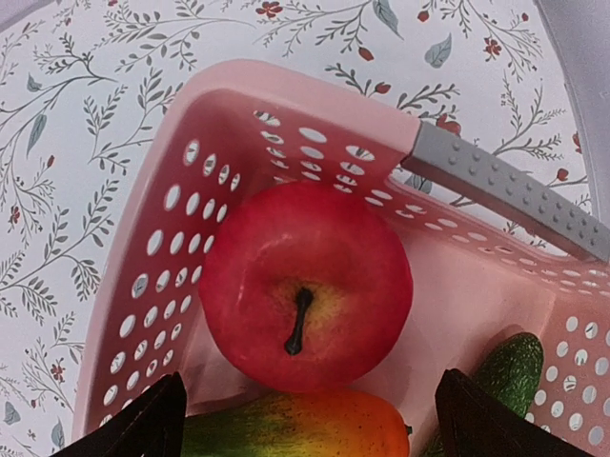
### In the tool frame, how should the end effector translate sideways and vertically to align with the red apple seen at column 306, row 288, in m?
left 0.001 meters and up 0.029 meters

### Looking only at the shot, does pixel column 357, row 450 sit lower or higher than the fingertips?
lower

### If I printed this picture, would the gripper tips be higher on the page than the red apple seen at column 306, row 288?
no

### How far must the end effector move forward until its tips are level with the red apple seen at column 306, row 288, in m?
0.017 meters

